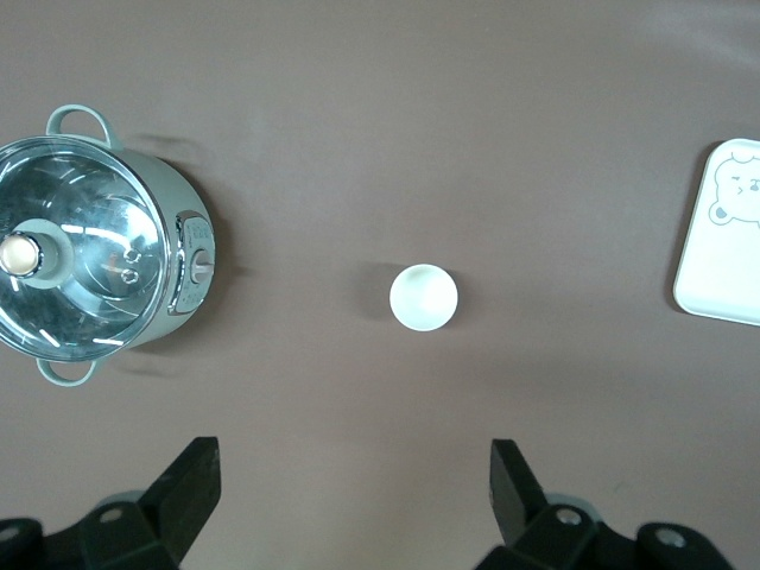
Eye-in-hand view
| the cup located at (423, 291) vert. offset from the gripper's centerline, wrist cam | Up: 2.7 cm |
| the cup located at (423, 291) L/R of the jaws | Right |
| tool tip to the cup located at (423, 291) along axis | 38.5 cm |
